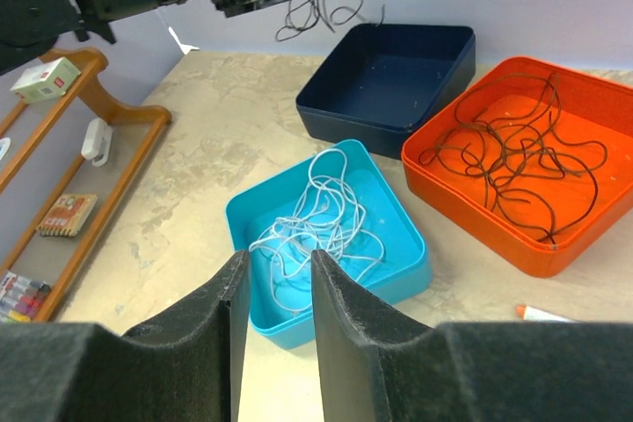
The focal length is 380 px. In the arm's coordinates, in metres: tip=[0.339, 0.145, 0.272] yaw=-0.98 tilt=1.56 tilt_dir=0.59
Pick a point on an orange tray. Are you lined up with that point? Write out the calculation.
Orange tray: at (604, 107)
Going straight down, the gripper lands at: (395, 398)
Offset right in the picture ≈ 0.261 m
Offset up in the picture ≈ 0.243 m
Picture right, in the arm's axes = (cos(yaw), sin(yaw)) = (cos(-0.98), sin(-0.98)) = (0.557, -0.830)
Picture up, in the arm's axes = (-sin(yaw), cos(yaw)) = (0.830, 0.557)
Move = offset right · picture right + offset up · picture up = 0.261 · (0.557, -0.830) + 0.243 · (0.830, 0.557) = (0.347, -0.081) m
New position = tip + move = (0.339, 0.145) + (0.347, -0.081) = (0.686, 0.064) m
Distance to move = √(0.347² + (-0.081)²) = 0.356 m
Lined up (within 0.02 m)? 0.356 ≥ 0.02, so no
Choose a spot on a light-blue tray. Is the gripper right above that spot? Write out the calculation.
Light-blue tray: at (399, 279)
Going straight down, the gripper lands at: (395, 398)
Offset right in the picture ≈ 0.029 m
Offset up in the picture ≈ 0.089 m
Picture right, in the arm's axes = (cos(yaw), sin(yaw)) = (cos(-0.98), sin(-0.98)) = (0.557, -0.830)
Picture up, in the arm's axes = (-sin(yaw), cos(yaw)) = (0.830, 0.557)
Move = offset right · picture right + offset up · picture up = 0.029 · (0.557, -0.830) + 0.089 · (0.830, 0.557) = (0.090, 0.026) m
New position = tip + move = (0.339, 0.145) + (0.090, 0.026) = (0.429, 0.171) m
Distance to move = √(0.090² + 0.026²) = 0.094 m
Lined up (within 0.02 m)? 0.094 ≥ 0.02, so no
